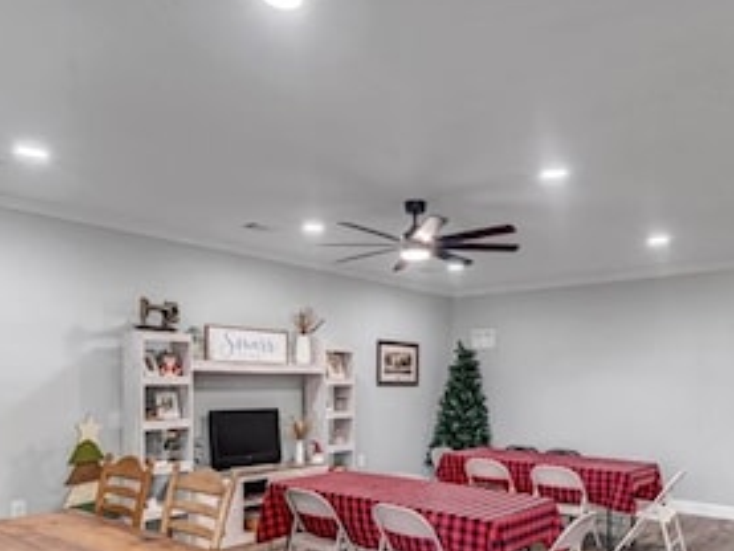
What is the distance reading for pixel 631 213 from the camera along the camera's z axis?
4876mm

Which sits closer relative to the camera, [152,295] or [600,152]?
[600,152]

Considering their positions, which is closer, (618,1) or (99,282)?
(618,1)

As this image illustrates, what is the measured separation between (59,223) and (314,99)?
2.84 metres

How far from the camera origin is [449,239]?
14.1 feet

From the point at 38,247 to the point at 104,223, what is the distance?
0.53 m

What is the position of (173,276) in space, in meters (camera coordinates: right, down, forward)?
(-1.61, 0.06, 5.68)

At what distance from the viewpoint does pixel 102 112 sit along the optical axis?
3.30m

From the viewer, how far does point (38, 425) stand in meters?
4.69

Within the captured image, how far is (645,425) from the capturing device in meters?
6.93

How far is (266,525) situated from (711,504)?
4774 mm

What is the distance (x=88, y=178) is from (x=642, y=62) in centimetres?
327

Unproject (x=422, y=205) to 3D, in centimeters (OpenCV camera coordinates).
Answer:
(39, -43, 449)

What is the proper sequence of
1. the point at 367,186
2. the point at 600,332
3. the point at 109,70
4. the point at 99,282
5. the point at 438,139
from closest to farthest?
the point at 109,70 → the point at 438,139 → the point at 367,186 → the point at 99,282 → the point at 600,332

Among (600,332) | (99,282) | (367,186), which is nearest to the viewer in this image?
(367,186)

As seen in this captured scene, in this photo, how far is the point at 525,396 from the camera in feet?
25.9

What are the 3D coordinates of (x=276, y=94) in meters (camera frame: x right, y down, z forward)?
(-0.38, -0.75, 3.03)

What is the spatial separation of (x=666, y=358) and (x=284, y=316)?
409 cm

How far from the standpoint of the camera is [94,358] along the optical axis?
5078 mm

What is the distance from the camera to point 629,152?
12.0 feet

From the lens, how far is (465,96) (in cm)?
301

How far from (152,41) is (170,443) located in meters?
3.54
